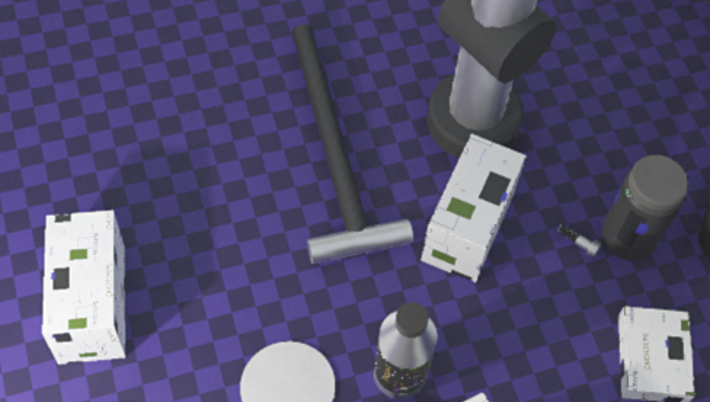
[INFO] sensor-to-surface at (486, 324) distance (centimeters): 116.7
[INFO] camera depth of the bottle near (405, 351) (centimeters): 102.8
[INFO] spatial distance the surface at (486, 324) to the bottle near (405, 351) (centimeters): 16.7
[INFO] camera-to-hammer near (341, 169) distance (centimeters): 122.1
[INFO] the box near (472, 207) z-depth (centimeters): 113.9
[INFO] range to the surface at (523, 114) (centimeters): 126.0
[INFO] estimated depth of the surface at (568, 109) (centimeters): 130.4
